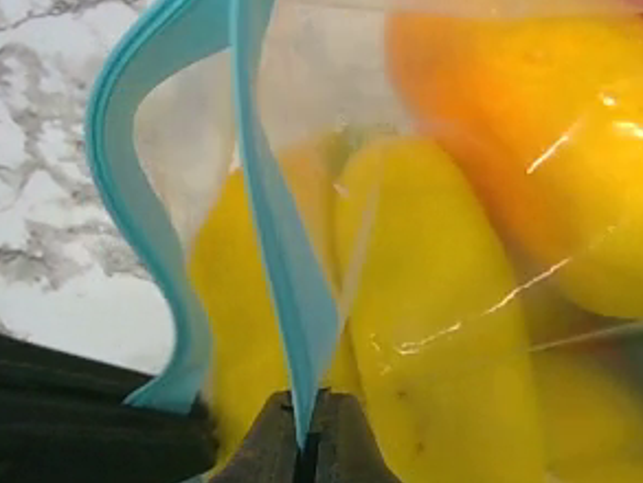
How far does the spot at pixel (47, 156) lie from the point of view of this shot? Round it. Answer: 52 cm
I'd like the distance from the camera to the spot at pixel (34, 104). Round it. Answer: 53 cm
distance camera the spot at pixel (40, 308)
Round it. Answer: 53 cm
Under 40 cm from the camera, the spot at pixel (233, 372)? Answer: yes
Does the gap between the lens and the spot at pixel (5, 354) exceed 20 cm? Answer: no
